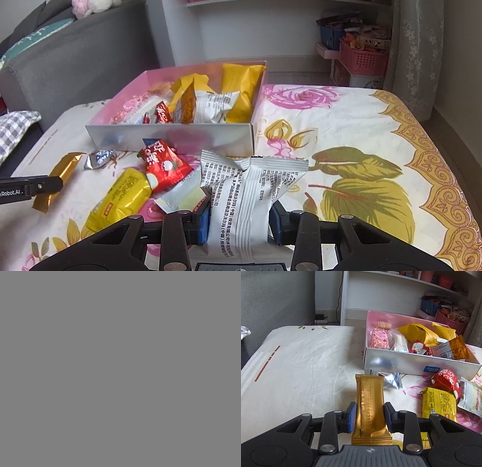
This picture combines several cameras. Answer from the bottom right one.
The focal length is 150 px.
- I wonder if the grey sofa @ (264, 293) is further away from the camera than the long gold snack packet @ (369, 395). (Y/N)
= Y
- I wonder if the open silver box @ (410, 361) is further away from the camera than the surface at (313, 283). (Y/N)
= N
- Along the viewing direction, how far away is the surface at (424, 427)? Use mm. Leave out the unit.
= 91
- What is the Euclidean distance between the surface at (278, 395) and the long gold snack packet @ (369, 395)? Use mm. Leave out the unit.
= 141
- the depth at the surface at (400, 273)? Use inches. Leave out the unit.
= 33.1
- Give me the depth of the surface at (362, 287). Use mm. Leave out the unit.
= 1016
